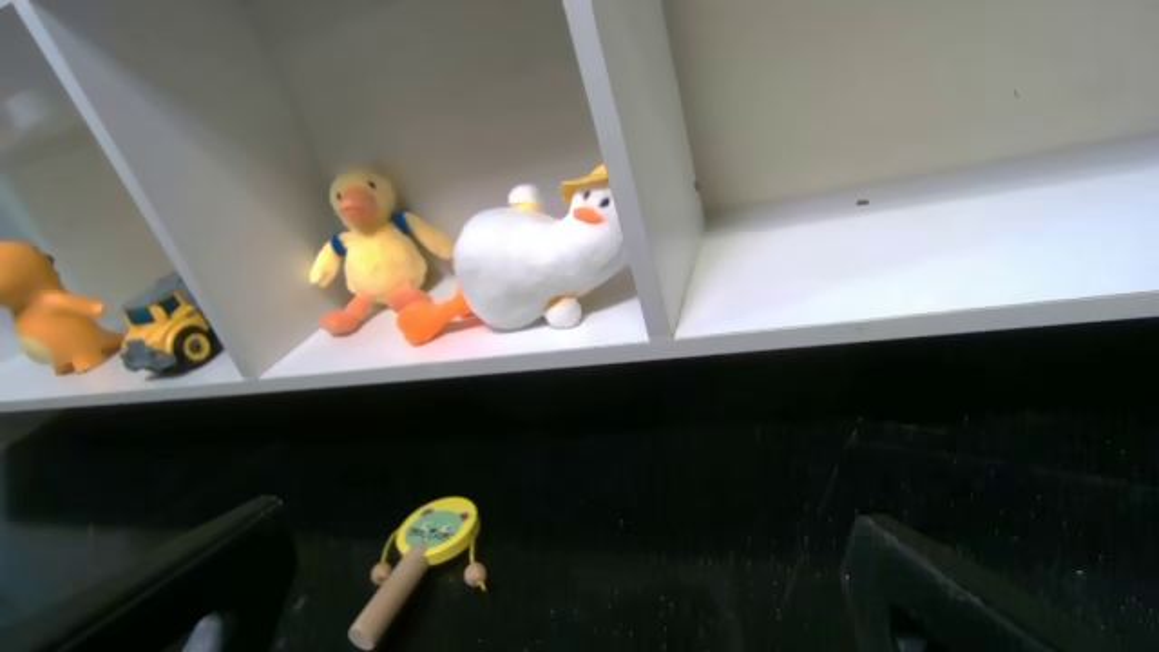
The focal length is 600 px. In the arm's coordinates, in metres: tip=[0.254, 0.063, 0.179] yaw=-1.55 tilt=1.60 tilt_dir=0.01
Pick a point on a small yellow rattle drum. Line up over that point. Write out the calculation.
Small yellow rattle drum: pixel (426, 546)
Where the gripper would land: below the picture
Offset right in the picture ~ -0.137 m
Offset up in the picture ~ 0.169 m
Picture right, in the arm's axes = (cos(yaw), sin(yaw)) = (cos(-1.55), sin(-1.55)) = (0.021, -1.000)
Picture up, in the arm's axes = (-sin(yaw), cos(yaw)) = (1.000, 0.021)
Move = offset right * picture right + offset up * picture up = -0.137 * (0.021, -1.000) + 0.169 * (1.000, 0.021) = (0.166, 0.141) m
Target = tip + move = (0.254, 0.063) + (0.166, 0.141) = (0.420, 0.204) m
Length of the move = sqrt(0.166**2 + 0.141**2) = 0.218 m
Already lined up (within 0.02 m)? 0.218 >= 0.02, so no
